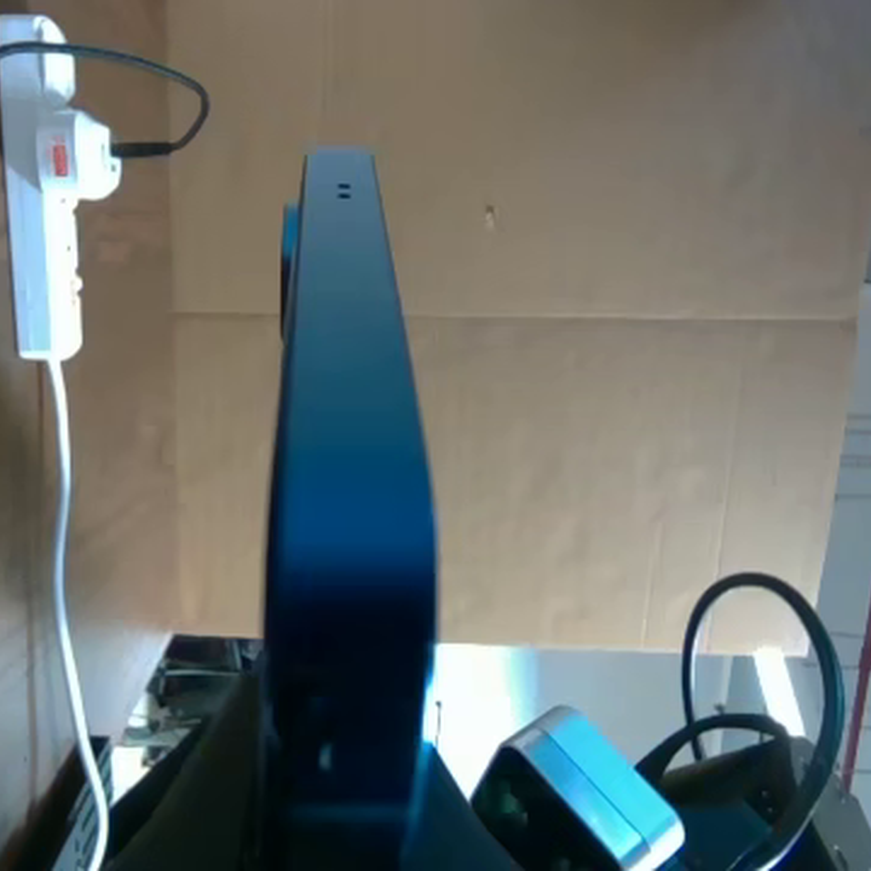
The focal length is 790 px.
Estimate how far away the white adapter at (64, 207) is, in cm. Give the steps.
Actual size ~ 18.8 cm
Opposite edges: (53, 54), (75, 351)
Size in the image = sqrt((75 - 53)**2 + (351 - 54)**2) = 298 px
Distance from the camera = focal length * actual size / size in the image = 790 * 18.8 / 298 = 49.8 cm
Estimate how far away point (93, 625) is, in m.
0.670
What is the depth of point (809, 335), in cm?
89.5
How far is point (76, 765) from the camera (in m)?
0.641
